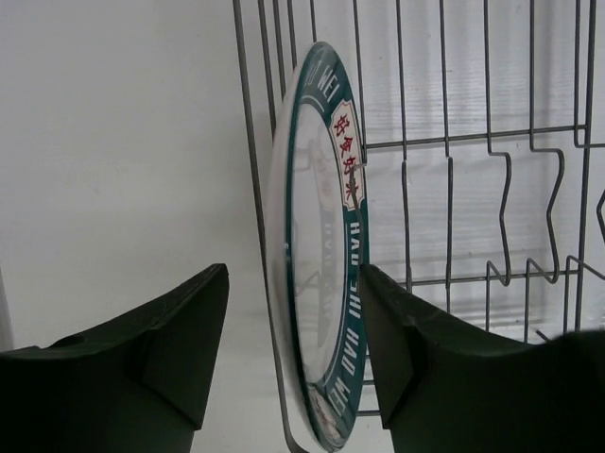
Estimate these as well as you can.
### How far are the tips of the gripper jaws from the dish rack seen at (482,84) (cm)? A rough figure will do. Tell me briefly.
Distance from the fingertips to the dish rack: 23 centimetres.

